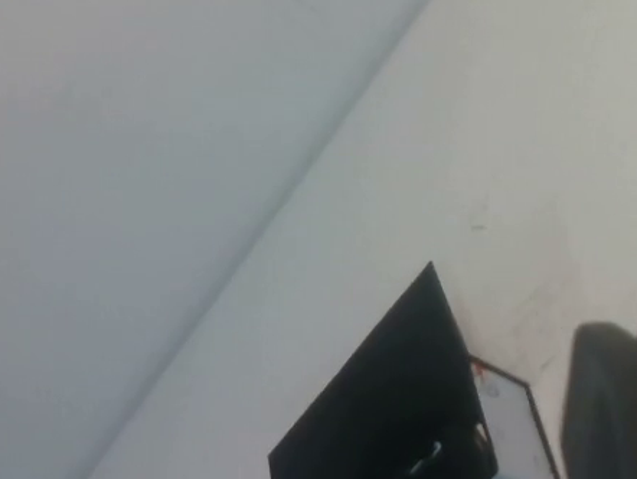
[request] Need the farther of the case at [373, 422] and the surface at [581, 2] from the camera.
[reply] The surface at [581, 2]
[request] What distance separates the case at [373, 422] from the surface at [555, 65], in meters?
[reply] About 0.241m
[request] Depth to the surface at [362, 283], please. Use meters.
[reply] About 0.641m
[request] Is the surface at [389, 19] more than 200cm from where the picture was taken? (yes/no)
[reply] No
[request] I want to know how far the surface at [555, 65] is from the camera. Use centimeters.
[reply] About 53.0cm
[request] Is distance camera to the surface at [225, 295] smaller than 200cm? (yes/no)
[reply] Yes
